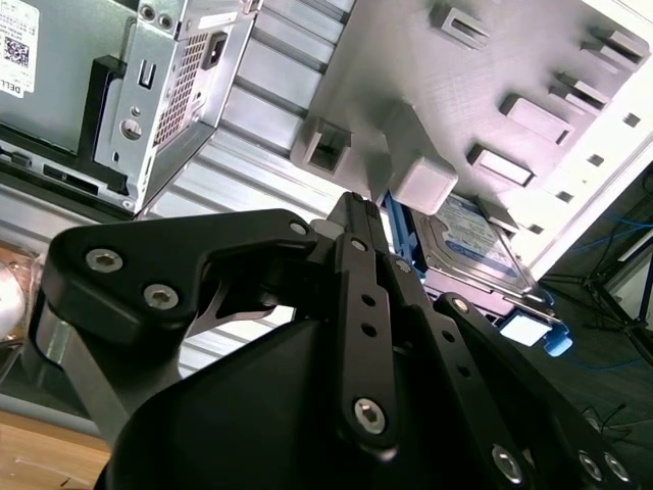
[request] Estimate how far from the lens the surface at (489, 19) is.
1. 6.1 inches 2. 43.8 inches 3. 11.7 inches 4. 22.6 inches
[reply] 3
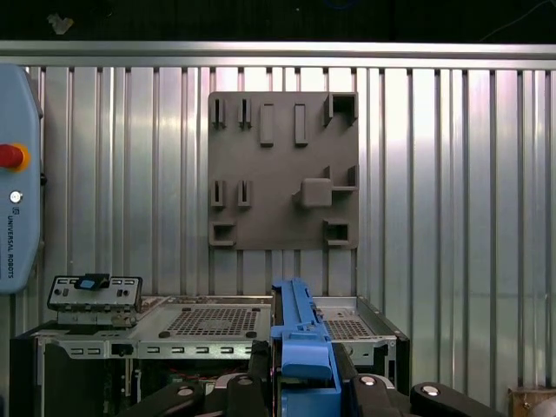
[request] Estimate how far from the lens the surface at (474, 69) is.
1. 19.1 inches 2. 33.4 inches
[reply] 1
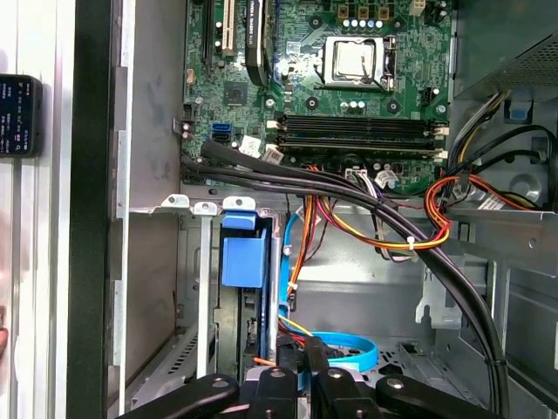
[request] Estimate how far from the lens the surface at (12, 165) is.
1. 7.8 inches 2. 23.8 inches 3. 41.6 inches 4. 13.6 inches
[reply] 4
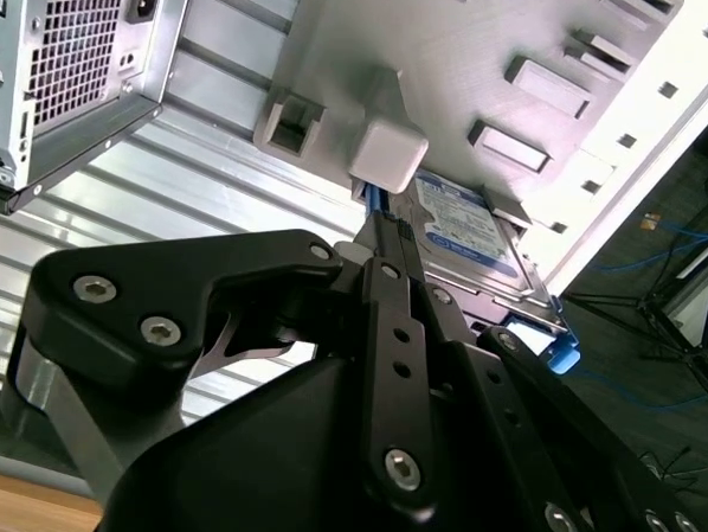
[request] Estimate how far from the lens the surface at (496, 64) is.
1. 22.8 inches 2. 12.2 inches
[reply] 2
